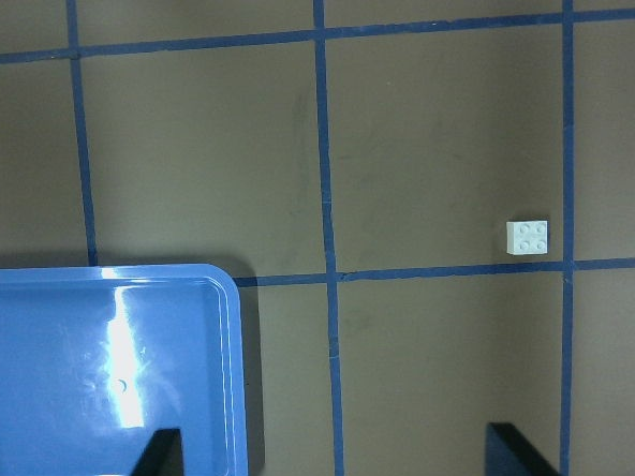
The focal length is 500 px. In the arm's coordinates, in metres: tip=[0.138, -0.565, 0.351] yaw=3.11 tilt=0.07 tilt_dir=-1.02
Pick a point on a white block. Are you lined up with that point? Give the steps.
White block: pixel (526, 236)
Spot straight below the gripper: (320, 295)
Gap right in the picture ≈ 0.198 m
Gap up in the picture ≈ 0.056 m
Picture right, in the arm's axes = (cos(yaw), sin(yaw)) = (cos(3.11), sin(3.11)) = (-1.000, 0.032)
Picture up, in the arm's axes = (-sin(yaw), cos(yaw)) = (-0.032, -1.000)
Move = gap right × picture right + gap up × picture up = 0.198 × (-1.000, 0.032) + 0.056 × (-0.032, -1.000) = (-0.200, -0.050) m
Target = tip + move = (0.138, -0.565) + (-0.200, -0.050) = (-0.062, -0.615) m
Length of the move = √((-0.200)² + (-0.050)²) = 0.206 m
Lined up (within 0.02 m)? 0.206 ≥ 0.02, so no
